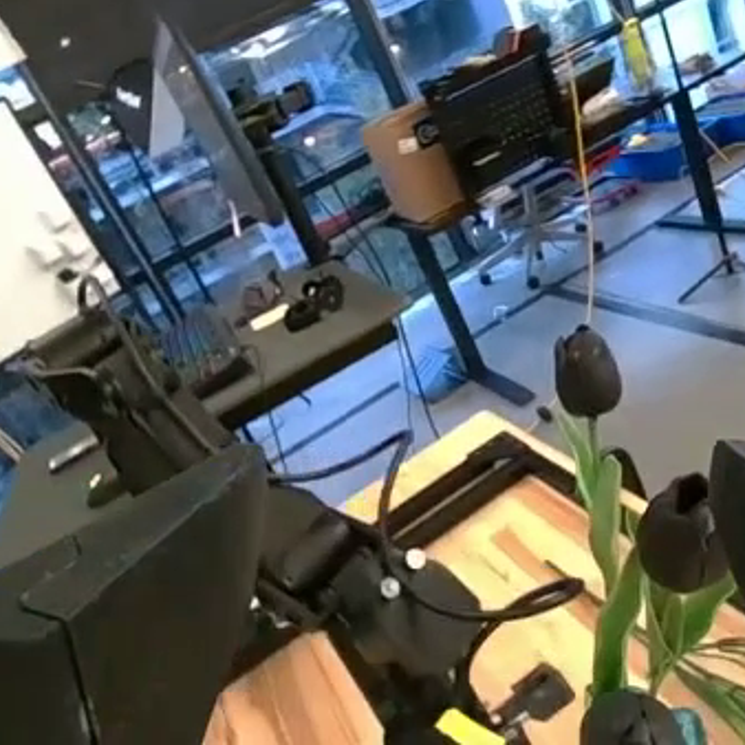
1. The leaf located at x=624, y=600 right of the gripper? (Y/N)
Y
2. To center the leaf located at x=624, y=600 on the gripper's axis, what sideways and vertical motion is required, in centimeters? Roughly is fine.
9 cm right, then 20 cm down.
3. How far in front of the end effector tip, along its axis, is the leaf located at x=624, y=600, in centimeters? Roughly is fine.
Approximately 21 cm.
